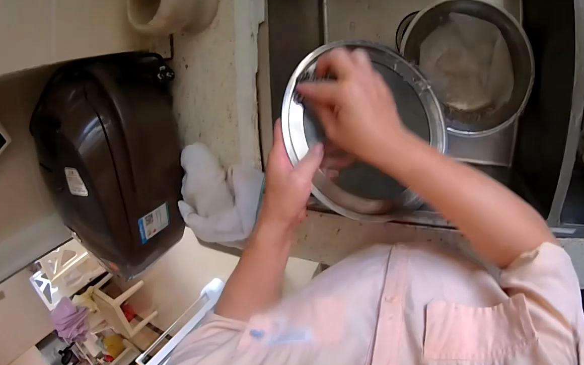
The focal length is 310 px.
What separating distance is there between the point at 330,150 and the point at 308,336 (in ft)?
0.647

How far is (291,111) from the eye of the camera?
339 mm

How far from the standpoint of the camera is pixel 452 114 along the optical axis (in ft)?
1.562

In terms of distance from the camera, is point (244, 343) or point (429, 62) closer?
point (244, 343)

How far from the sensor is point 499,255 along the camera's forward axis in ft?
0.864

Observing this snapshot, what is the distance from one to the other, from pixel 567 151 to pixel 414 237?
246mm

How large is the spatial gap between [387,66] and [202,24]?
274mm

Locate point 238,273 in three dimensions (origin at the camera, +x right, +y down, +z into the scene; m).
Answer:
(-0.065, 0.111, 0.362)

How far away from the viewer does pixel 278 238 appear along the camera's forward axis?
33.9 centimetres

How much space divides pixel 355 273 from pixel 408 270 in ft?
0.202

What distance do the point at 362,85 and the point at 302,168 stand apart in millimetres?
104

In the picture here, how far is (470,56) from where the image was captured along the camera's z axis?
43.6 cm

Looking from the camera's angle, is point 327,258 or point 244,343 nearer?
point 244,343

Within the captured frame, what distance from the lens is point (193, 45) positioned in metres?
0.438

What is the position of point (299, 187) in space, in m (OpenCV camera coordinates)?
(0.007, 0.005, 0.315)

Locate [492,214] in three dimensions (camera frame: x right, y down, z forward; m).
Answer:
(0.193, 0.035, 0.254)

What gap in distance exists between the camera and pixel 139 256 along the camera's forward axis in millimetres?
429

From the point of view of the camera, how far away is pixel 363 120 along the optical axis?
0.284m

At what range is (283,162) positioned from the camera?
12.95 inches

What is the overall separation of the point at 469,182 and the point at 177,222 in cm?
44.2
